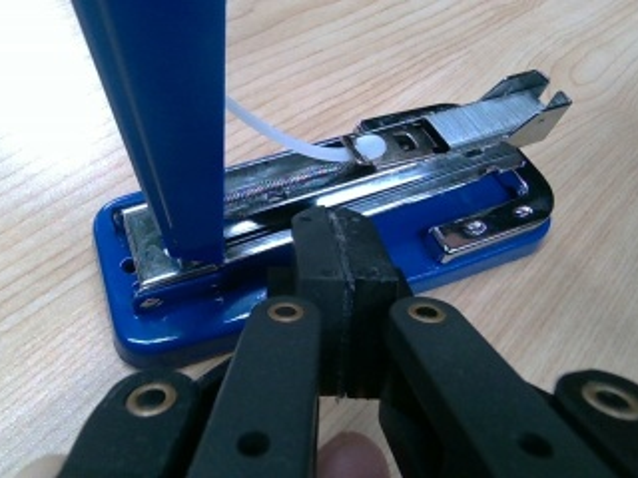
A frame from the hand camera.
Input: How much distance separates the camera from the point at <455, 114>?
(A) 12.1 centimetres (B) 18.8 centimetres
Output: A
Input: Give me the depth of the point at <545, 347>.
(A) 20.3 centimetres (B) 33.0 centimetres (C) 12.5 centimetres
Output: C
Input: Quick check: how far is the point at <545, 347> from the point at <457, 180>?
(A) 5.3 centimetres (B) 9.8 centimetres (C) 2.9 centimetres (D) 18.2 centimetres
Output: A
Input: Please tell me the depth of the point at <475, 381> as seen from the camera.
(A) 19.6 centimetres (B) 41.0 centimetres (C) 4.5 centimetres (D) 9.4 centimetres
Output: C
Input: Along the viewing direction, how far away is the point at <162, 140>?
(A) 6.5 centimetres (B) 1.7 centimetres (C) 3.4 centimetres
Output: A
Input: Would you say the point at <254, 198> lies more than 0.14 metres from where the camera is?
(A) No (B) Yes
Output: A
